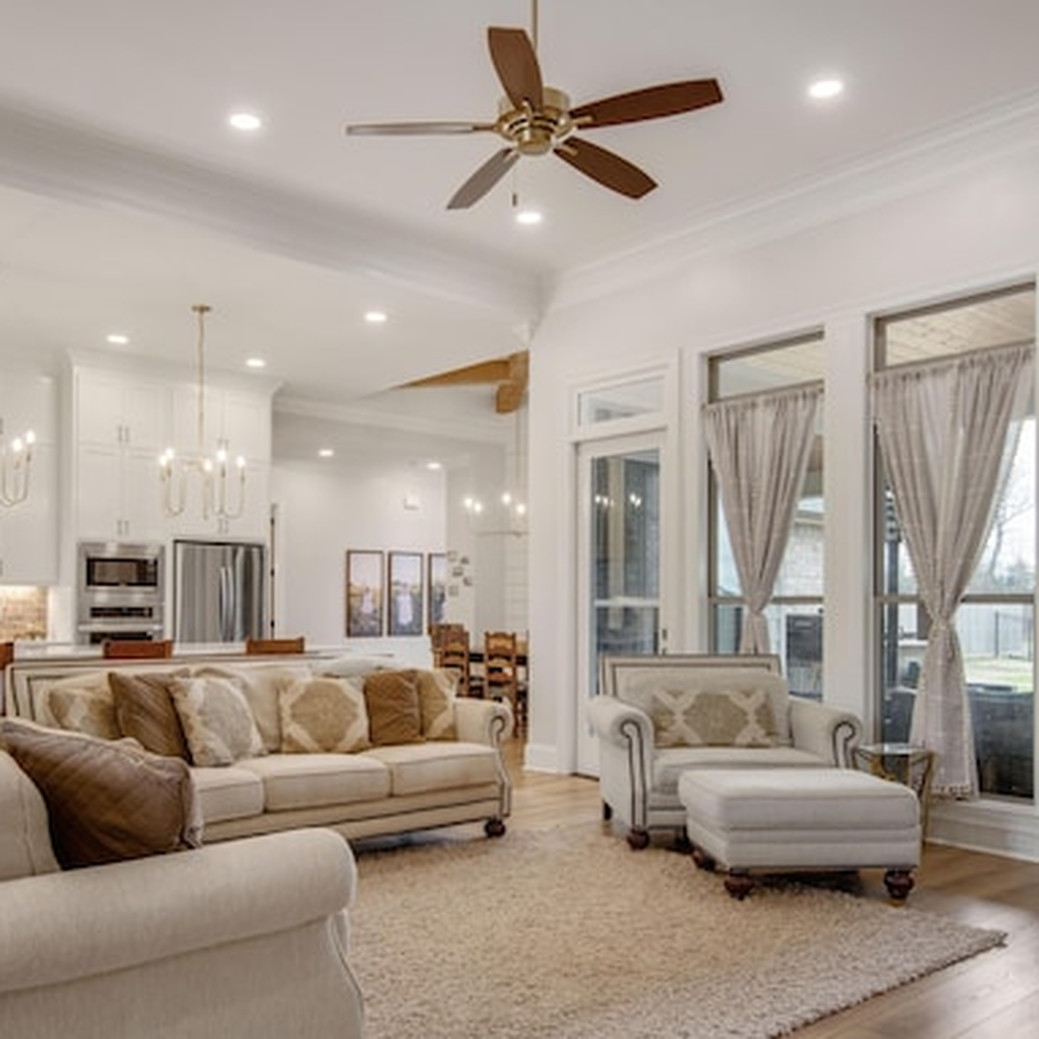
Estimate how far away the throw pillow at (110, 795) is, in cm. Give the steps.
Edge pixels: (0, 730), (200, 843)
Real span: about 45.8 cm
Apparent span = sqrt((200 - 0)^2 + (843 - 730)^2) = 230 px
Focal length: about 1000 px
Depth = focal length * real span / apparent span = 1000 * 45.8 / 230 = 199.1 cm
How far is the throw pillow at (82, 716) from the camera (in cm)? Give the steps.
Edge pixels: (45, 706), (114, 715)
Real span: about 28.8 cm
Apparent span = sqrt((114 - 45)^2 + (715 - 706)^2) = 70 px
Depth = focal length * real span / apparent span = 1000 * 28.8 / 70 = 411.4 cm
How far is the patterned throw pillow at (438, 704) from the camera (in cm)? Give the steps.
Edge pixels: (434, 668), (440, 740)
Real span: about 36.6 cm
Apparent span = sqrt((440 - 434)^2 + (740 - 668)^2) = 72 px
Depth = focal length * real span / apparent span = 1000 * 36.6 / 72 = 508.3 cm
